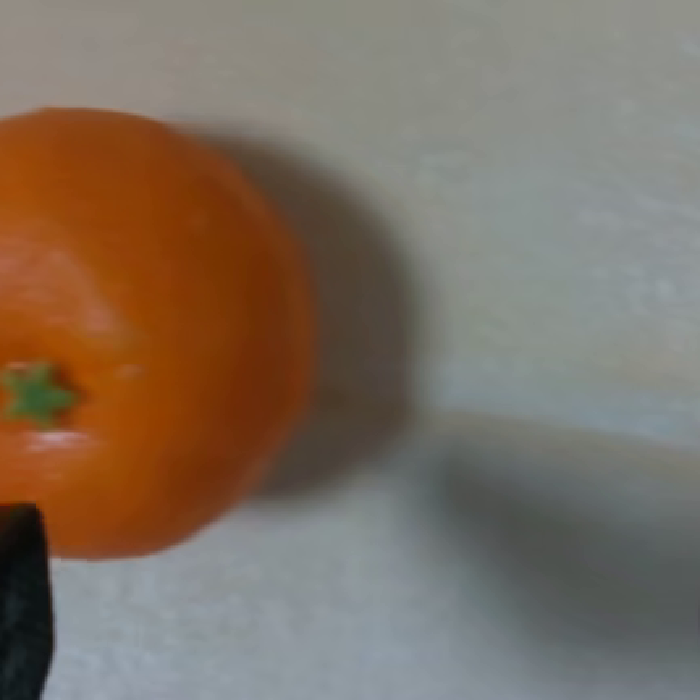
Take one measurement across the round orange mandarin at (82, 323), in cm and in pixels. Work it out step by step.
Physical span ≈ 7.2 cm
Opposite edges: (82, 110), (82, 558)
Apparent span = 558 - 110 = 448 px
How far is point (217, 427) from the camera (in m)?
0.156
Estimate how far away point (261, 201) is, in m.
0.174
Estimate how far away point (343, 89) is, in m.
0.186
